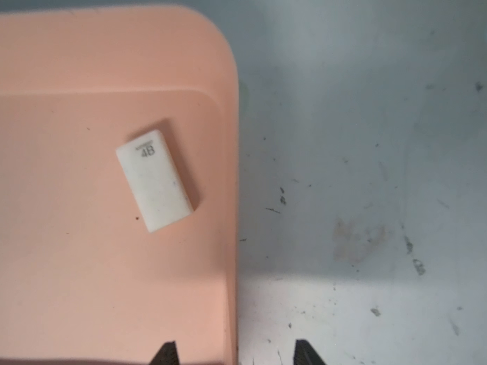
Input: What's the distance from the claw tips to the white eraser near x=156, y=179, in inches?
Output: roughly 3.3 in
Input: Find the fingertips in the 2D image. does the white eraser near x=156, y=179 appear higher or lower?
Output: higher
